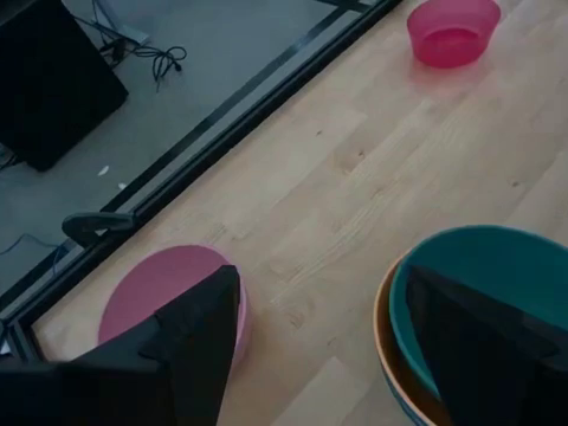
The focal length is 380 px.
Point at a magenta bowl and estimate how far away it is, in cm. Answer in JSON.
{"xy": [453, 30], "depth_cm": 53.8}
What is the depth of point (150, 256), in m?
0.390
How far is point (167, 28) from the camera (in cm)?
240.3
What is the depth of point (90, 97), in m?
1.922
